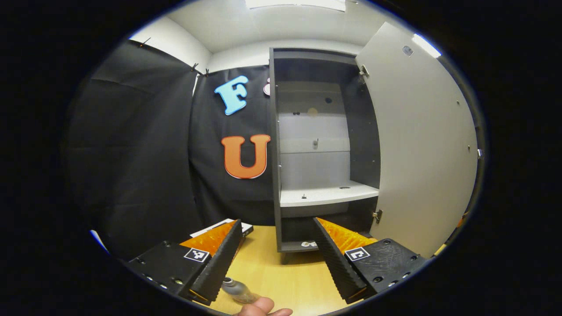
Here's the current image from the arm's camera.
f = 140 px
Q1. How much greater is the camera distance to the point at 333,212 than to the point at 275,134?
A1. roughly 24.4 centimeters

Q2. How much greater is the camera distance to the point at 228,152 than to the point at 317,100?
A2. roughly 18.9 centimeters

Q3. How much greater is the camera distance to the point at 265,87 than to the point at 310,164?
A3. roughly 21.3 centimeters

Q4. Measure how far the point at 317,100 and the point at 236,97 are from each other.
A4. roughly 56.4 centimeters

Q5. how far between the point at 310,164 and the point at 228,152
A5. roughly 51.7 centimeters

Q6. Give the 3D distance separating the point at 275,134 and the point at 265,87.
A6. roughly 70.3 centimeters

